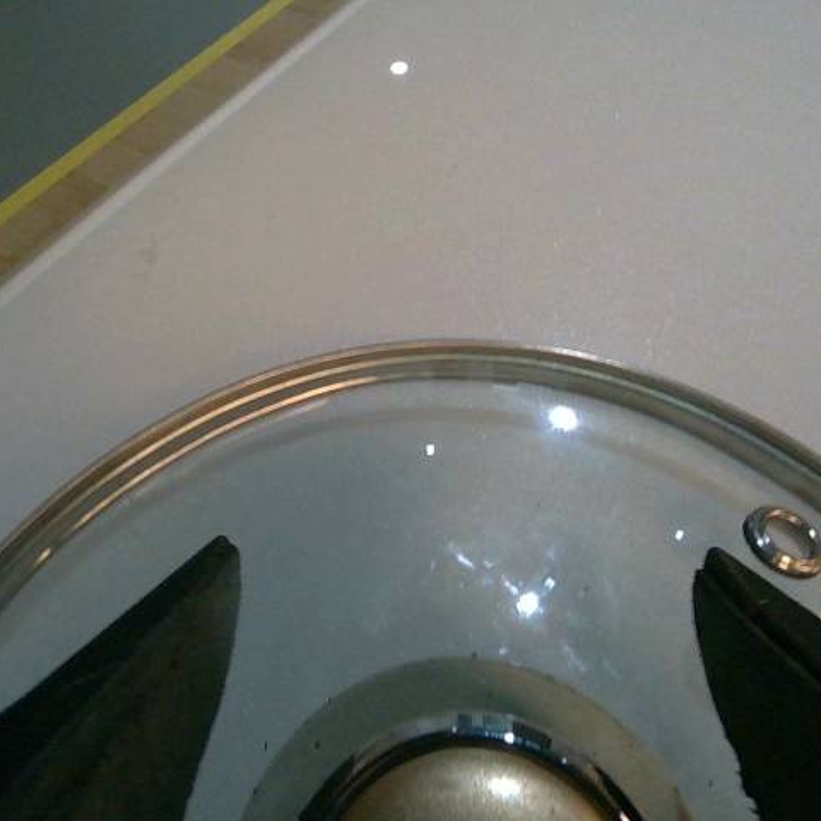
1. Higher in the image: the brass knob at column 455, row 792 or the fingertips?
the fingertips
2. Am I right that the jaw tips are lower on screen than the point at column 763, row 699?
no
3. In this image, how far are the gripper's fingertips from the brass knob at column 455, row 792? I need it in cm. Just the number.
3.5
